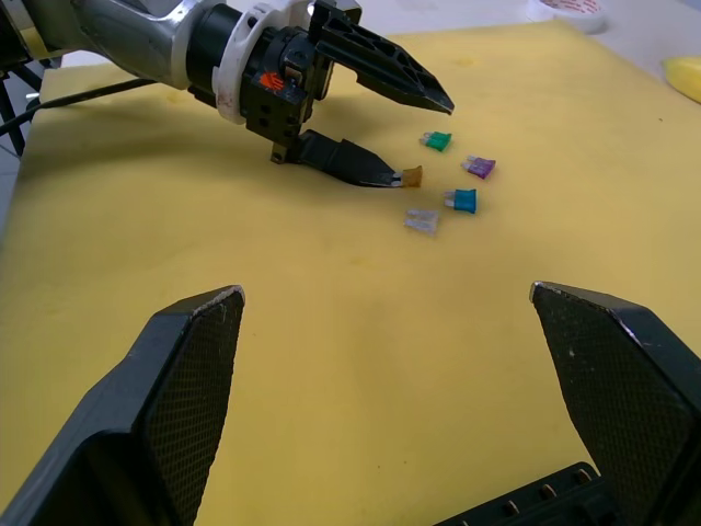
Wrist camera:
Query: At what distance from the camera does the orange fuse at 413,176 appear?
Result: about 27.4 cm
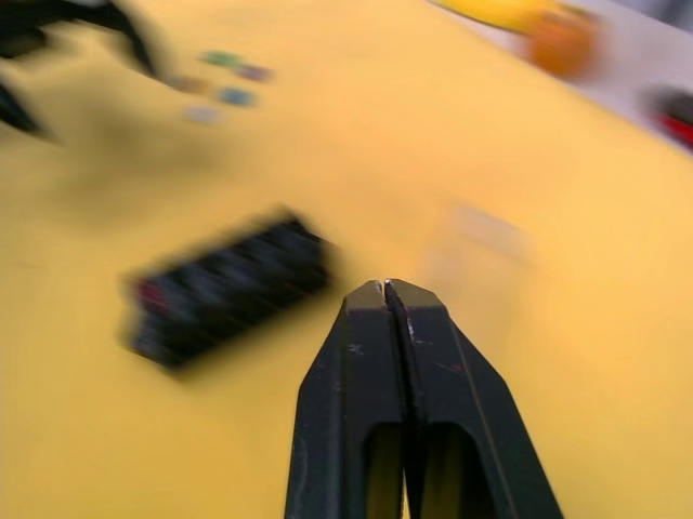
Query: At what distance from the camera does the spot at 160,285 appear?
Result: about 19.0 cm
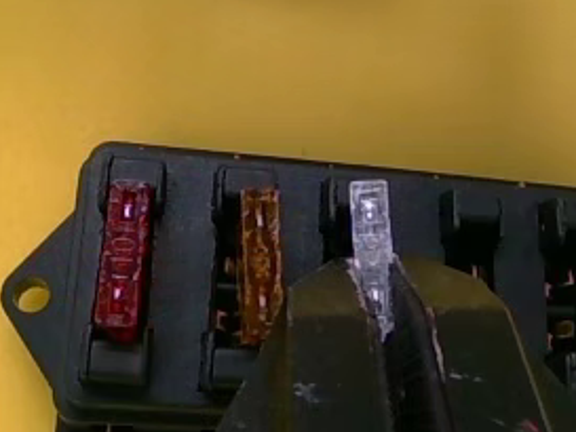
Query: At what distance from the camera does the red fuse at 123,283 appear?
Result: about 10.2 cm
